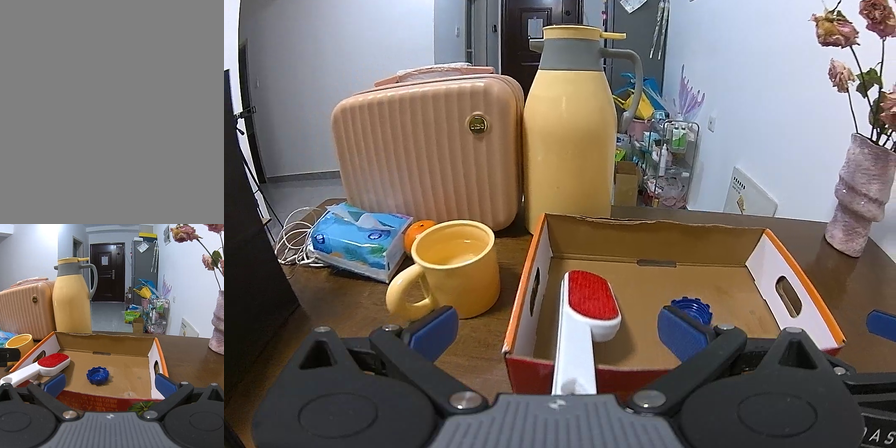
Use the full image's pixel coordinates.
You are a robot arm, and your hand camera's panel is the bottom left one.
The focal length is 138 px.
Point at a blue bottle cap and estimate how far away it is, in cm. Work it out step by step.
Position in the image: (98, 374)
Edges: (86, 377), (108, 374)
Size in pixels = √((108 − 86)² + (377 − 374)²) = 22 px
Physical size ≈ 5.4 cm
Depth = focal length × physical size / size in pixels = 138 × 5.4 / 22 = 33.9 cm
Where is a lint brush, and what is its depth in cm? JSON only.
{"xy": [53, 359], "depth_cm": 32.6}
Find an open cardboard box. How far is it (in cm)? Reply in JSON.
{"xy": [49, 343], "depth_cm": 40.5}
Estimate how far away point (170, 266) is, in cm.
167.5
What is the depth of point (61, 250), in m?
2.295
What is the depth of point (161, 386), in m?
0.117
